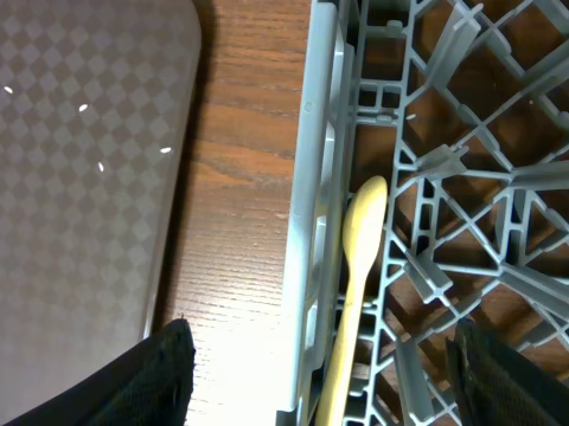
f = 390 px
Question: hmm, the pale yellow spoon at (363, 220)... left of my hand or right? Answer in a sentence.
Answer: For alignment with the pale yellow spoon at (363, 220), the direction of travel is right.

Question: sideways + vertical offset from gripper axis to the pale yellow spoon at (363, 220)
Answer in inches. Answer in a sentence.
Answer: Aligning the claw with the pale yellow spoon at (363, 220) in gripper coordinates takes 1.0 inches to the right and 0.8 inches down.

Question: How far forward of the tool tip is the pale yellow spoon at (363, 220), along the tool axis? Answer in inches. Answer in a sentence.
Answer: Along the tool axis, the pale yellow spoon at (363, 220) sits beyond the tool tip by 4.6 inches.

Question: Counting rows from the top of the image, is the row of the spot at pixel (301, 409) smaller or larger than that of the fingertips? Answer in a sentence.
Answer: The row number is larger for the spot at pixel (301, 409).

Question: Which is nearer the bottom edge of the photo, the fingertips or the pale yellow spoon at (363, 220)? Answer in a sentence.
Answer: The fingertips are closer to the bottom edge than the pale yellow spoon at (363, 220).

